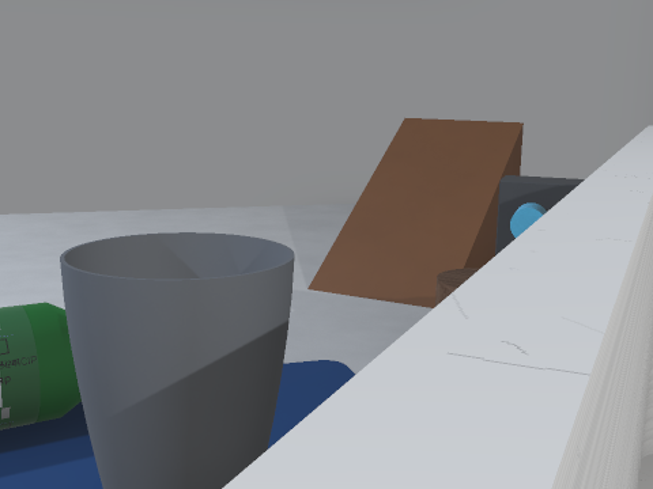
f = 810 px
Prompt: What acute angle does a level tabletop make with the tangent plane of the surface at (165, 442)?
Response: 81°

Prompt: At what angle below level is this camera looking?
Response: 11°

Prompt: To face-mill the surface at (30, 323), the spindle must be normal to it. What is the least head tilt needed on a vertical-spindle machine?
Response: 31°

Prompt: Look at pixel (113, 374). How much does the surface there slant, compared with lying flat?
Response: 83°

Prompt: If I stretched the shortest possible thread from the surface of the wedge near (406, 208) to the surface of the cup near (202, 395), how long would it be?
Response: 26.9 cm

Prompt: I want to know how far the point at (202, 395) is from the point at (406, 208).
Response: 40.5 cm

